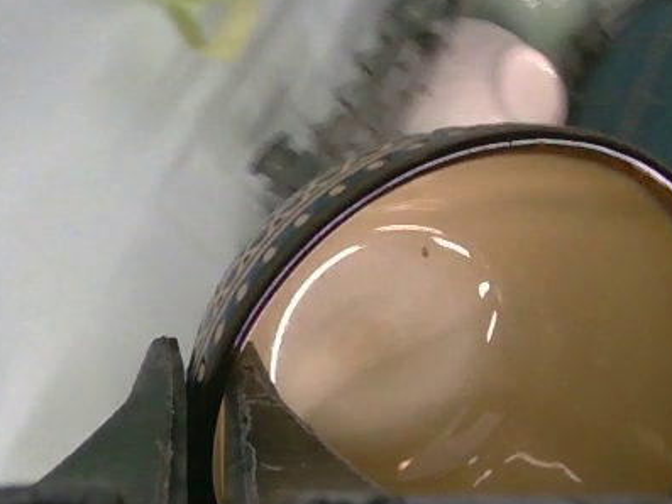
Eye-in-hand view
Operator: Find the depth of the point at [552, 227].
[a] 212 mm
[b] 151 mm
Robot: [b] 151 mm
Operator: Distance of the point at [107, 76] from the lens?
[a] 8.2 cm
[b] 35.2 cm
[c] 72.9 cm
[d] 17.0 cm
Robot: [b] 35.2 cm
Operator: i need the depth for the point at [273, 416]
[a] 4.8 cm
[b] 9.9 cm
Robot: [b] 9.9 cm
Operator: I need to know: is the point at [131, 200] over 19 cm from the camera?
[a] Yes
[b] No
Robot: [a] Yes
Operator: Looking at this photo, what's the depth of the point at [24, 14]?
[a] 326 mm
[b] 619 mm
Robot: [a] 326 mm
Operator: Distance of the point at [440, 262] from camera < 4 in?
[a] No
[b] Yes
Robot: [a] No
